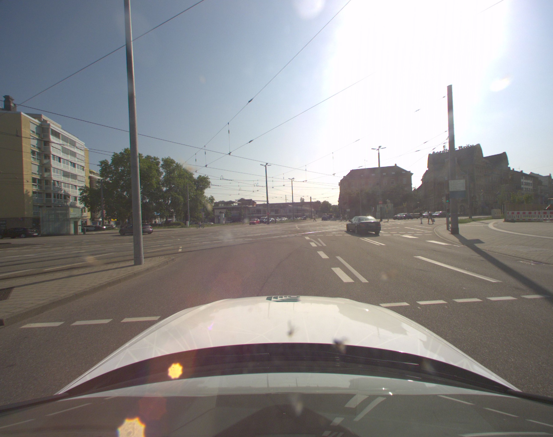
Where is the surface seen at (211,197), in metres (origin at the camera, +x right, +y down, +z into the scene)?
(-24.26, -6.80, 72.59)

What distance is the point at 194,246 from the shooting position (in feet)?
38.4

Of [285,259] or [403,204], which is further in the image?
[403,204]

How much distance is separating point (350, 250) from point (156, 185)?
55756 mm

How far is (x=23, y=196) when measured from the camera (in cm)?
3884

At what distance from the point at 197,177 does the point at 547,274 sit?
76.8 m

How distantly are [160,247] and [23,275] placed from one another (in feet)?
18.1

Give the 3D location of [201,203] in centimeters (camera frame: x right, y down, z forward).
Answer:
(-2507, -444, 6544)

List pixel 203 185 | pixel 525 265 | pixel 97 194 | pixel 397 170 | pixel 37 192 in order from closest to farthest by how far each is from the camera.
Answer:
pixel 525 265
pixel 37 192
pixel 97 194
pixel 203 185
pixel 397 170

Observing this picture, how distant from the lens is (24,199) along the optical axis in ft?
128

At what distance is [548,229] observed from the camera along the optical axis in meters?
13.4

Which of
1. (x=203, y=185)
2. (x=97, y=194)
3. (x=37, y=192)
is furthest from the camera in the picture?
(x=203, y=185)

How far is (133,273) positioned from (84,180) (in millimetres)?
72160

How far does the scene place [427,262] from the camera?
6783 millimetres

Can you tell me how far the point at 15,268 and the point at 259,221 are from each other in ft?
154

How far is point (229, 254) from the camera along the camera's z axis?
8.95 metres

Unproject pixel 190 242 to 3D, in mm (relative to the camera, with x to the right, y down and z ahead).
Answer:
(-6056, 1696, 13976)

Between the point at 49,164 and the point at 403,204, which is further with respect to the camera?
the point at 403,204

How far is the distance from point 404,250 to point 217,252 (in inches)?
327

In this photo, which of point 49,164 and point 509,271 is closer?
point 509,271

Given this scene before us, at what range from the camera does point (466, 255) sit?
782 centimetres

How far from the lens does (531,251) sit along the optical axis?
8.03 m

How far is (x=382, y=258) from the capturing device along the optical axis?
741cm
